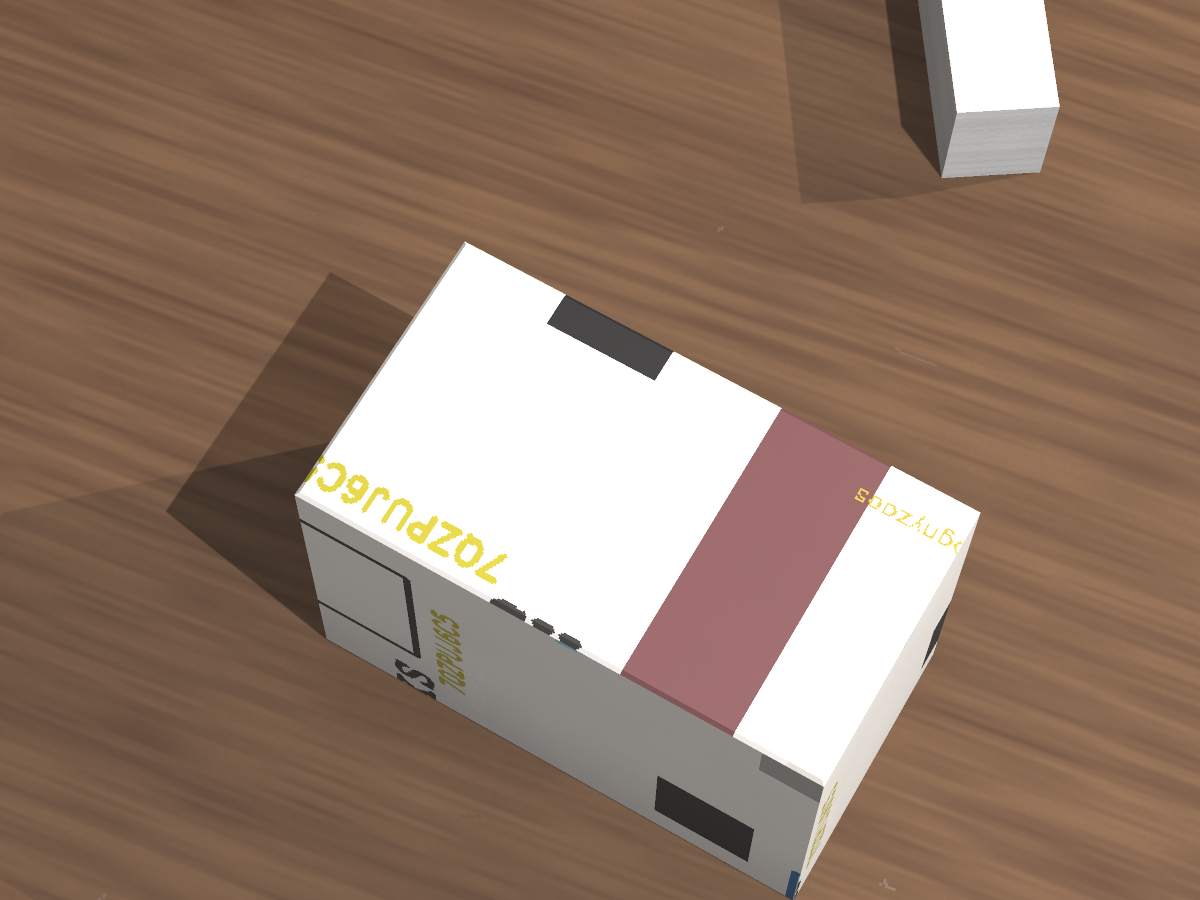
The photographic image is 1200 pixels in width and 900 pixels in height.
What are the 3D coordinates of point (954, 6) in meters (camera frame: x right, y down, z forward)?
(0.080, -0.100, 0.676)

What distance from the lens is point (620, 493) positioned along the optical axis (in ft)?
1.875

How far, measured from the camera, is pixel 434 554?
0.566 metres

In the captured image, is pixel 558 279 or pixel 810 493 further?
pixel 558 279

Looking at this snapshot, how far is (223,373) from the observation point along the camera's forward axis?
67.2 centimetres

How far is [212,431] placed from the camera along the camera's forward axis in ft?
2.187

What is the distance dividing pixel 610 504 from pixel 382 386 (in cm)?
5.0

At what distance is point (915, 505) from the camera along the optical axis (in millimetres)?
571

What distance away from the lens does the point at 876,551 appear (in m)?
0.567

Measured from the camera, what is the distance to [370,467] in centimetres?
57.3

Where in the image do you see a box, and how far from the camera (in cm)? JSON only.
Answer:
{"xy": [630, 565], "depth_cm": 56.6}

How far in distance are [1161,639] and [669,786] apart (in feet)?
0.395

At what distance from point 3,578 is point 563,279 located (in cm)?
14.2

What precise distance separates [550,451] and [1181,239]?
189 millimetres

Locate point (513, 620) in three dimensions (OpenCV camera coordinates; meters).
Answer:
(-0.016, 0.032, 0.565)

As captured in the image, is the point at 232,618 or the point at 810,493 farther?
the point at 232,618

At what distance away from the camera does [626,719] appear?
1.903 ft

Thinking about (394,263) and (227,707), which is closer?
(227,707)
